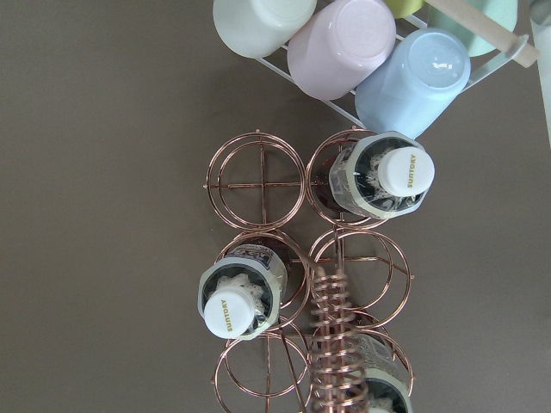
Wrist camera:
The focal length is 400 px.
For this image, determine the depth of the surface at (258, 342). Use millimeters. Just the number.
479
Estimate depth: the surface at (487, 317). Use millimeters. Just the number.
472
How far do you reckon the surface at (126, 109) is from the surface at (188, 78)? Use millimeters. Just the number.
81
